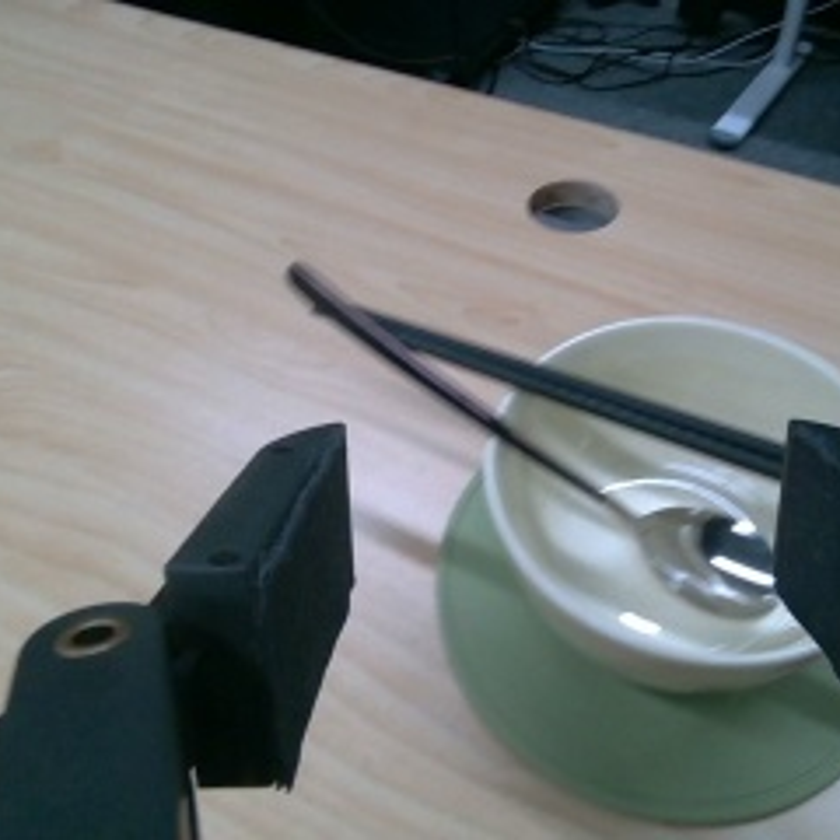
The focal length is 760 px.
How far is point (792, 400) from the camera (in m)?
0.248
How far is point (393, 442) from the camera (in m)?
0.314
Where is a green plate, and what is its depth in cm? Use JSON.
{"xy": [698, 761], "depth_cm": 22.9}
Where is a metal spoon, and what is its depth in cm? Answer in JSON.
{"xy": [708, 554], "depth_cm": 24.8}
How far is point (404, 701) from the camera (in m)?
0.246
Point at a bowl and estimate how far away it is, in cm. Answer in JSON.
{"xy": [733, 376], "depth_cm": 25.7}
